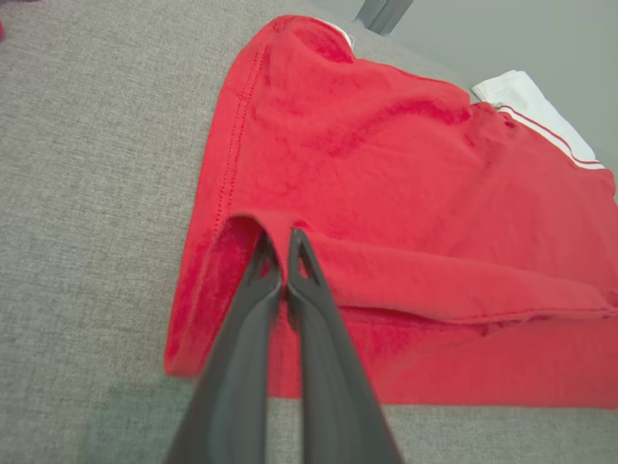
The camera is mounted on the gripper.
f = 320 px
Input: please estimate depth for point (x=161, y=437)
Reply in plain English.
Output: Point (x=161, y=437) lies at roughly 10.5 cm from the camera.
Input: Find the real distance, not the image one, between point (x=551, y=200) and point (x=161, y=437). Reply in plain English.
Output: A string stretched from point (x=551, y=200) to point (x=161, y=437) would measure 30.5 cm.
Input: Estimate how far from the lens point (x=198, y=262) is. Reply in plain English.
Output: The distance from the camera to point (x=198, y=262) is 12.7 cm.
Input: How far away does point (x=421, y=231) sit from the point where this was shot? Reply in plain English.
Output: The camera is separated from point (x=421, y=231) by 19.7 cm.
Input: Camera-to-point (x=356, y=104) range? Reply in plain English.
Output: From the lens, point (x=356, y=104) is about 20.8 cm away.
